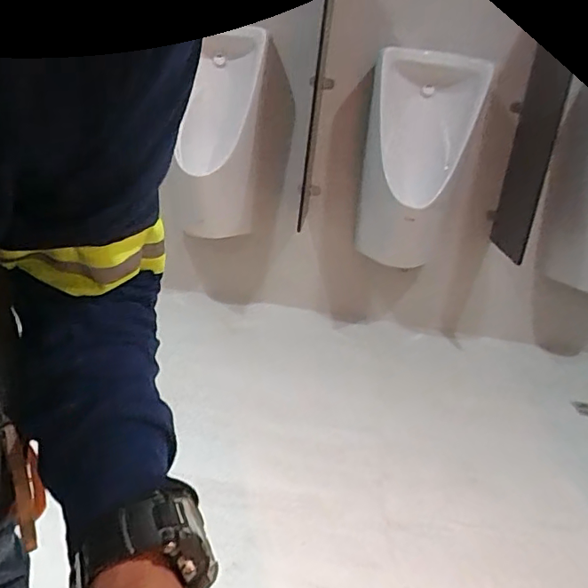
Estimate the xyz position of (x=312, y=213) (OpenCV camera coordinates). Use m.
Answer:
(0.077, -0.339, 2.195)

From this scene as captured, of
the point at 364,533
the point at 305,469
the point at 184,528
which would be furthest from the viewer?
the point at 305,469

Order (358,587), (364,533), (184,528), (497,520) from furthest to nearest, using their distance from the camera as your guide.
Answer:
(497,520), (364,533), (358,587), (184,528)

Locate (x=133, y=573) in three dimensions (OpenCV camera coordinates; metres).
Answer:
(-0.075, 0.130, 0.243)

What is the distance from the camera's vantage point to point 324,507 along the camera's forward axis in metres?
1.322

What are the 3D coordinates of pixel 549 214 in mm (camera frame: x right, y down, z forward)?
(1052, -328, 2144)

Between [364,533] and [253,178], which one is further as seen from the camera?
[253,178]

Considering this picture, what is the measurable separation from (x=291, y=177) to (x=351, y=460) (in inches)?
44.50

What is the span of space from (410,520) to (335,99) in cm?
150.9

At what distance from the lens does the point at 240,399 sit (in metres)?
2.035

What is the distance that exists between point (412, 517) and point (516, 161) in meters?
1.205

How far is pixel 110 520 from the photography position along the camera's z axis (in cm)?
26.0

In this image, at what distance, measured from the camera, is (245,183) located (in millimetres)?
2123

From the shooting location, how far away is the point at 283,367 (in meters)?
2.229

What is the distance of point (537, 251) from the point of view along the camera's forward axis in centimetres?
211.3

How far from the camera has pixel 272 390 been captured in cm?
210.1

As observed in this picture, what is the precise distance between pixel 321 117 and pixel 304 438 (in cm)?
121.8

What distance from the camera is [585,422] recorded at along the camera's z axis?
6.032ft

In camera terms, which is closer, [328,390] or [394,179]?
[394,179]

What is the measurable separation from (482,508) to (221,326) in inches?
52.27

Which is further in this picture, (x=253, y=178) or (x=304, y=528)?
(x=253, y=178)

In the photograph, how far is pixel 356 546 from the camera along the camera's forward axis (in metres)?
1.170

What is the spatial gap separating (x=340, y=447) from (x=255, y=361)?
27.17 inches
